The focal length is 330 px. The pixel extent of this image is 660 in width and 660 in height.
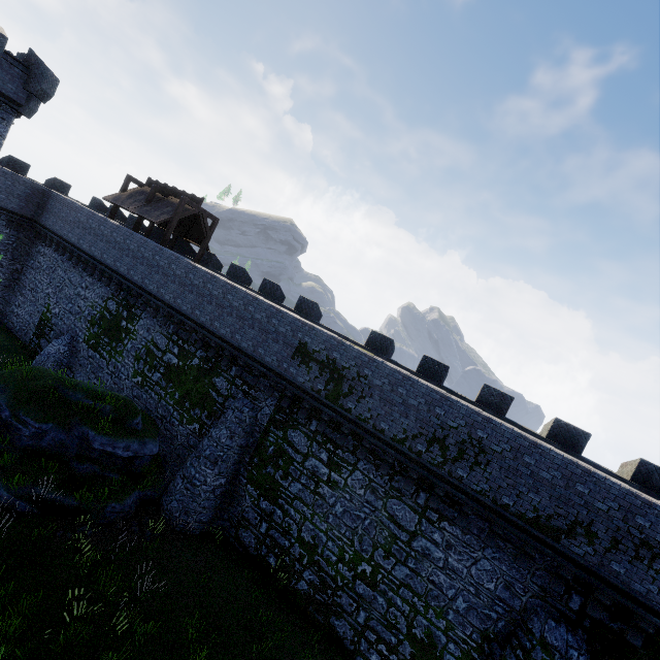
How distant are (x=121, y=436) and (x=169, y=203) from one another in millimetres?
14997

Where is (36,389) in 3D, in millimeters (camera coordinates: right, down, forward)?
(-12725, 2572, 14312)

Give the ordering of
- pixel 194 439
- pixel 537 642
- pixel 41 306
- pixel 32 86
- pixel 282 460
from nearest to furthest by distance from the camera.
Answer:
pixel 537 642 < pixel 282 460 < pixel 194 439 < pixel 32 86 < pixel 41 306

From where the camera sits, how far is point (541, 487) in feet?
33.8

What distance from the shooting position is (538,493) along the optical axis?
10.3 meters

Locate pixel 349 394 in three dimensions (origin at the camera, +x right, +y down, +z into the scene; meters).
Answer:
(0.76, 2.57, 13.18)

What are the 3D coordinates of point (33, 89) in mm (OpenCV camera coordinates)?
(-17772, -14434, 19781)

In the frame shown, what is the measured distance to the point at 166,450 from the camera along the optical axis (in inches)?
673

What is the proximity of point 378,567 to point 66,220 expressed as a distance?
2831 centimetres

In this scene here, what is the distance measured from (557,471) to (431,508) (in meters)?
4.28

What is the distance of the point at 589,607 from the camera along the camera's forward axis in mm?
9688

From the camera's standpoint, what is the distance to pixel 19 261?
2538 centimetres

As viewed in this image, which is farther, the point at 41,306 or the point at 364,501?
the point at 41,306

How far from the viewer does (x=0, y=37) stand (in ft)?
58.6

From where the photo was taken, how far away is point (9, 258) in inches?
985

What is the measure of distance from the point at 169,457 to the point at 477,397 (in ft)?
50.9

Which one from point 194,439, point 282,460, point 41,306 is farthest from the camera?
point 41,306

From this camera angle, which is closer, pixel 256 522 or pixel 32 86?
pixel 256 522

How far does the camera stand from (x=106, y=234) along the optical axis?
69.0 feet

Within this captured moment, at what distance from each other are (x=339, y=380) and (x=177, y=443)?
31.6 ft

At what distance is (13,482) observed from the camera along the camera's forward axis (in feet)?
38.1

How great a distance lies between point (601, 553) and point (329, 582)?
920 cm
